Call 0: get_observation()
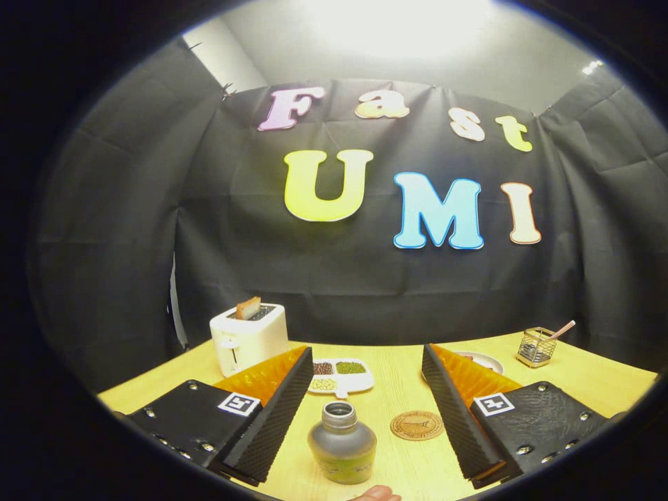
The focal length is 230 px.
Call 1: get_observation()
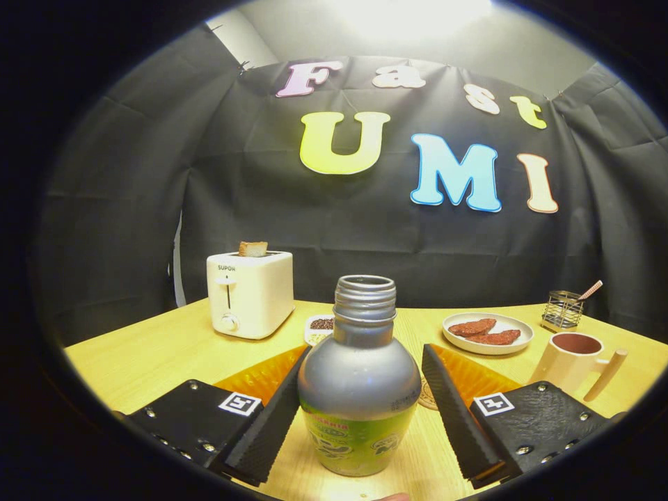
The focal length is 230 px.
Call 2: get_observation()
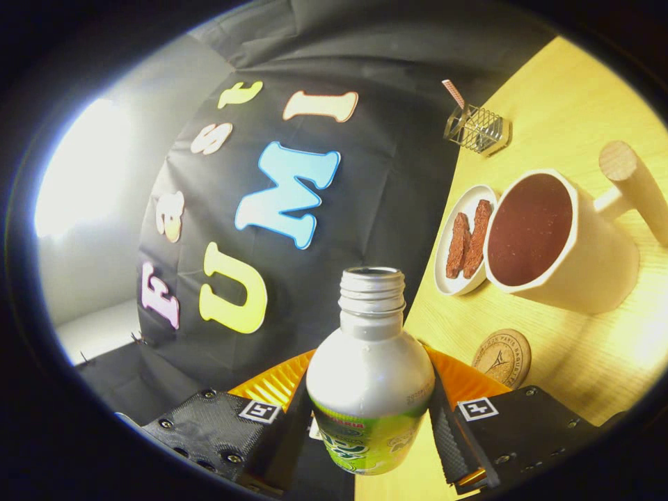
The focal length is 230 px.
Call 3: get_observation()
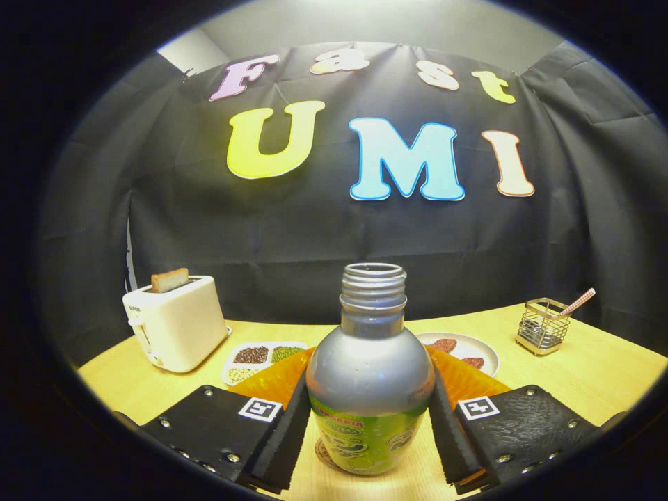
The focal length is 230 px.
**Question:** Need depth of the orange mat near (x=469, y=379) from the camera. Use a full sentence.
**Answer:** The distance between the camera and the orange mat near (x=469, y=379) comes out to 0.081 m.

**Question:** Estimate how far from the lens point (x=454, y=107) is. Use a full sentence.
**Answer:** Point (x=454, y=107) has a depth from the camera of 0.583 m.

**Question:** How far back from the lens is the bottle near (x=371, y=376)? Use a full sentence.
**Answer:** From the lens, the bottle near (x=371, y=376) is about 0.082 m away.

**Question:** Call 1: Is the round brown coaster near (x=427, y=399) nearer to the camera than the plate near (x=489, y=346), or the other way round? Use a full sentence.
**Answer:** The plate near (x=489, y=346) and the round brown coaster near (x=427, y=399) differ in depth, and the closer of them is the round brown coaster.

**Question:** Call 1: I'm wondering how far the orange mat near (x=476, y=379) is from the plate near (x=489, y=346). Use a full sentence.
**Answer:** The Euclidean distance from the plate near (x=489, y=346) to the orange mat near (x=476, y=379) measures 0.278 m.

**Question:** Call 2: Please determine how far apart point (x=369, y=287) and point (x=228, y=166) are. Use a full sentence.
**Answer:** distance from point (x=369, y=287) to point (x=228, y=166) is roughly 0.884 m

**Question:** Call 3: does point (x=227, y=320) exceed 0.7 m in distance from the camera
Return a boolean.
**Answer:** false

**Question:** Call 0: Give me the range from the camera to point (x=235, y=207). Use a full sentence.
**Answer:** Judging by eye, point (x=235, y=207) is 0.752 m from the camera.

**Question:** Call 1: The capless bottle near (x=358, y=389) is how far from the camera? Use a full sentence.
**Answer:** The distance from the camera to the capless bottle near (x=358, y=389) is 0.081 m.

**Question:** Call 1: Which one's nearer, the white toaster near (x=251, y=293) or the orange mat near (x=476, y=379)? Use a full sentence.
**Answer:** Of the white toaster near (x=251, y=293) and the orange mat near (x=476, y=379), nearest the camera position is the orange mat.

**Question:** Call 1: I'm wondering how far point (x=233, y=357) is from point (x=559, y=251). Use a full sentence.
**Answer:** A string stretched from point (x=559, y=251) to point (x=233, y=357) would measure 1.145 m.

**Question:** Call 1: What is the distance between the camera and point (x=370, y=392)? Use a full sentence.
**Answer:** Point (x=370, y=392) lies at roughly 0.080 m from the camera.

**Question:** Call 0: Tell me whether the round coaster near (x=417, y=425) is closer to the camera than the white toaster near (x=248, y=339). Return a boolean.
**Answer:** true

